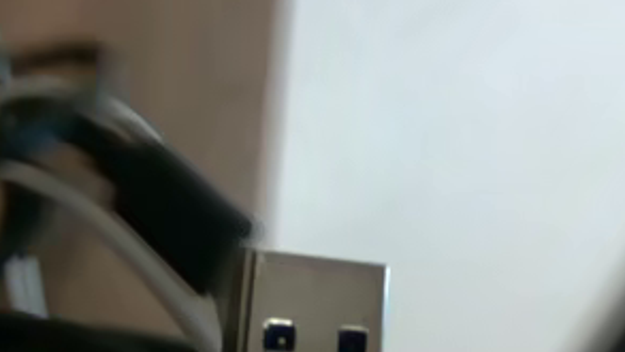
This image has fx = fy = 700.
### Depth of point <365, 37> from the viewer? A rough figure will do.
59 centimeters

### Estimate the extra distance from the camera to point <404, 318> compared with point <440, 94>. A rough figure will do.
20 centimeters

### Quick one: point <410, 39> or point <308, 338>, which is farther out from the camera?
point <410, 39>

### How far do you reckon point <451, 75> is from point <566, 82>? A rough figure will do.
9 centimeters

### Check whether the distance from the camera to point <566, 82> exceeds 30 centimeters. True or false?
true

### Range to point <451, 75>? A rough figure will do.
58 centimeters

